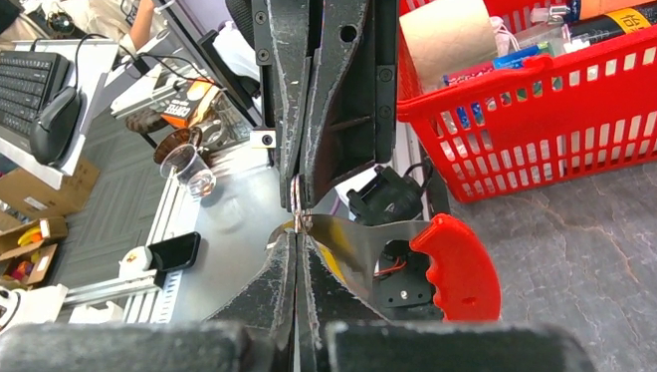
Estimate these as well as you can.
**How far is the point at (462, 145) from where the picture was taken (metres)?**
0.540

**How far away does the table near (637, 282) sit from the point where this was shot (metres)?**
0.488

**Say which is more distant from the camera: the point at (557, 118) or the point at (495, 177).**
point at (495, 177)

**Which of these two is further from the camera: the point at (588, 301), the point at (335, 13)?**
point at (588, 301)

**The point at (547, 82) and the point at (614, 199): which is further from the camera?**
point at (614, 199)

